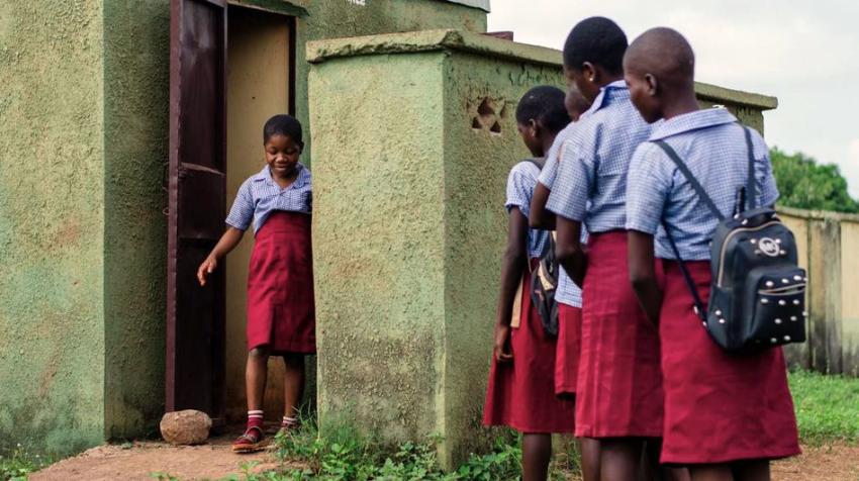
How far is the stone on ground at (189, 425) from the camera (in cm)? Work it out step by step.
Edge pixels: (159, 426), (212, 426)
True size ≈ 25.3 cm
Size in the image = 212 - 159 = 53 px
Focal length ≈ 1350 px
Depth = focal length · true size / size in the image = 1350 · 25.3 / 53 = 644.4 cm
